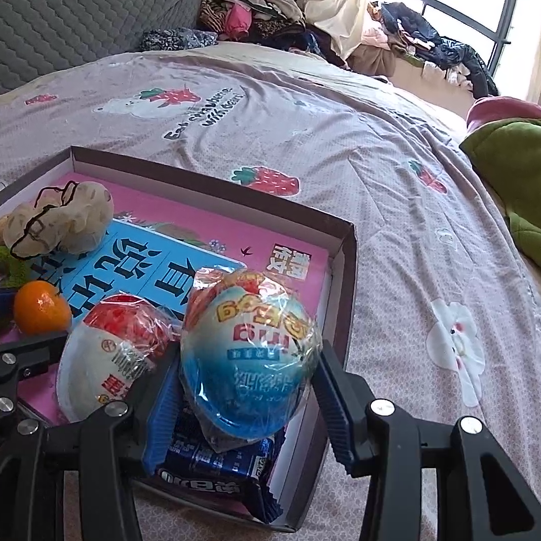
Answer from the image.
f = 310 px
Determine whether the blue snack pack near (252, 342) is narrower than 10 cm. Write 1 for yes and 0 for no.
1
How far is the blue snack pack near (252, 342) to the blue packet near (237, 475)? Tell me briefly.
roughly 5.3 cm
What's the camera depth reading for the blue snack pack near (252, 342)? Use a full sentence.
The camera is 9.6 cm from the blue snack pack near (252, 342).
What distance separates the blue packet near (237, 475) from the camera? Tell me briefly.
Estimated at 9.6 cm.
